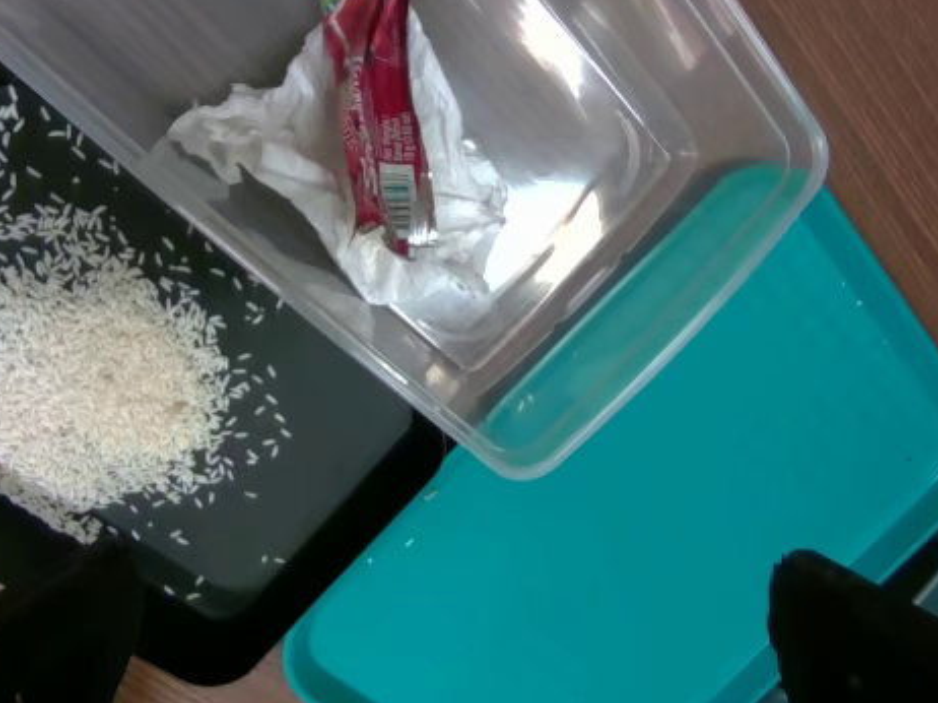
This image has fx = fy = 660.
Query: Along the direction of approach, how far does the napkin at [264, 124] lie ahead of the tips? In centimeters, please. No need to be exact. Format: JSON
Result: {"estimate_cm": 20}
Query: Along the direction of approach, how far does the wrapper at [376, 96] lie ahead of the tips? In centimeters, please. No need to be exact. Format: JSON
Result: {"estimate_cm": 22}
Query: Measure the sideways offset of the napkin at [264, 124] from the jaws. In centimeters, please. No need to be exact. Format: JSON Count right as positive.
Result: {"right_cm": -8}
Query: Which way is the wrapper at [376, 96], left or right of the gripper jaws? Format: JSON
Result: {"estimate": "left"}
